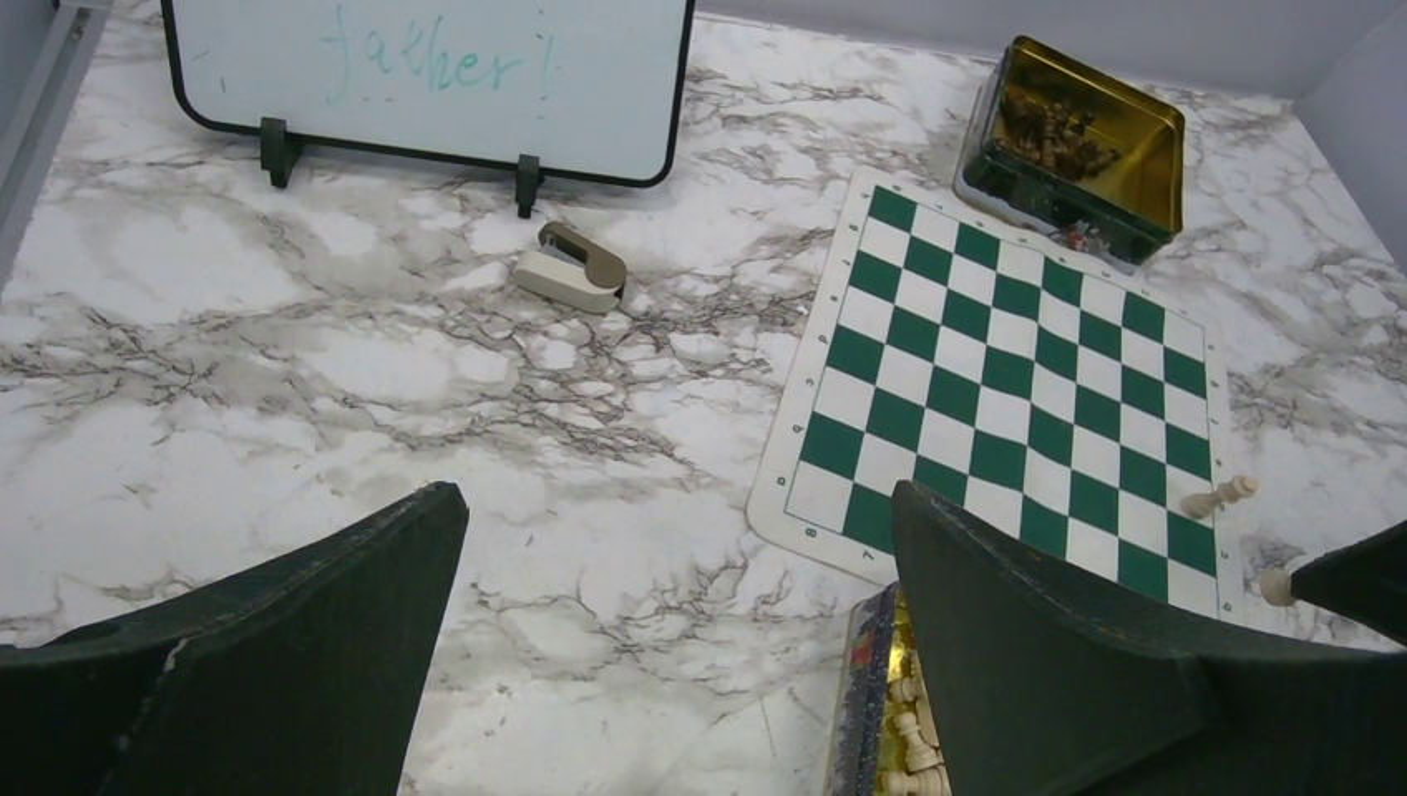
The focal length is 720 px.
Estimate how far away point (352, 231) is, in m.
0.444
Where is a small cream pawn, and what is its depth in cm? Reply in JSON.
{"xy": [921, 758], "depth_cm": 36.0}
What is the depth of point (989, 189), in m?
0.575
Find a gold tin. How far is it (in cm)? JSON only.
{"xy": [1145, 219], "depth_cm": 54.5}
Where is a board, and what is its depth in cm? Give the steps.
Location: (477, 82)
Opposite edges: (176, 93), (681, 93)
Span in pixels = 681 - 176 = 505 px
True span: about 29.9 cm
Distance = focal length * true span / span in pixels = 720 * 29.9 / 505 = 42.6 cm
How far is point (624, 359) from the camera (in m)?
0.447
